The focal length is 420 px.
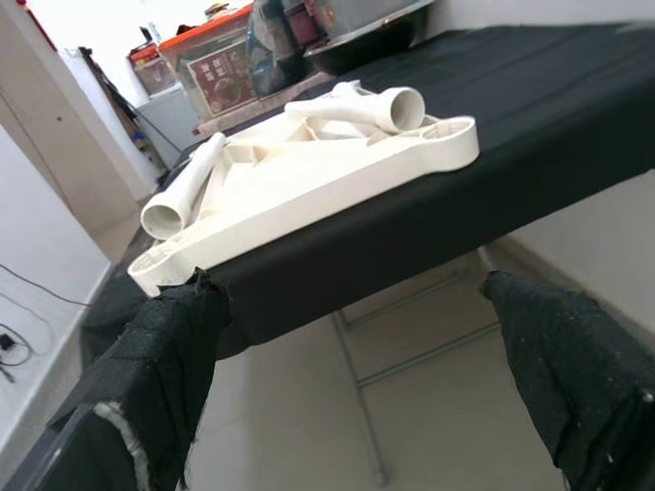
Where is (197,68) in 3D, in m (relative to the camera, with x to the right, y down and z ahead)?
(-0.472, -0.625, 1.453)

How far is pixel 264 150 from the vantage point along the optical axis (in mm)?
714

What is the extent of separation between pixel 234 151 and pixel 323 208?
1.366 ft

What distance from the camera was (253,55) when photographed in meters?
1.46

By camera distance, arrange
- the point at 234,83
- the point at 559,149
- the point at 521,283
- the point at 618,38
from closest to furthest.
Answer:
the point at 521,283 → the point at 559,149 → the point at 618,38 → the point at 234,83

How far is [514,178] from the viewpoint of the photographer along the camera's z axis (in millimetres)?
437

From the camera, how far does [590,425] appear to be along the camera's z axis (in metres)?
0.07

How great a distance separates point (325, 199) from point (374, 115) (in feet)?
0.45

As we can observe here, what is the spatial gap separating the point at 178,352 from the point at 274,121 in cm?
83.2

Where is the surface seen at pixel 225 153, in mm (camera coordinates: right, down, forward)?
(-204, -178, 801)

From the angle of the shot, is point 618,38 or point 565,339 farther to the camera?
point 618,38

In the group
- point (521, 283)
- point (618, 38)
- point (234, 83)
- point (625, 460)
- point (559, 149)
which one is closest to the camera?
point (625, 460)

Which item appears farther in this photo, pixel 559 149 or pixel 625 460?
pixel 559 149

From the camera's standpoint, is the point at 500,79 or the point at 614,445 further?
the point at 500,79

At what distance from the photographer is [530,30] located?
0.82m

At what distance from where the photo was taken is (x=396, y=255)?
44.9cm

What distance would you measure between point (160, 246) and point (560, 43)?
2.199 ft

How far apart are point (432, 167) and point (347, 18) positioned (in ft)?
2.79

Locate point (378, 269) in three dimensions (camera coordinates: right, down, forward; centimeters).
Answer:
(5.0, 2.5, 45.3)

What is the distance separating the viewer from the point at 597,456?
0.219ft

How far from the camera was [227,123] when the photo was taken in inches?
59.95

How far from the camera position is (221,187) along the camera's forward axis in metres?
0.63

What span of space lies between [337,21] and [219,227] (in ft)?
3.13
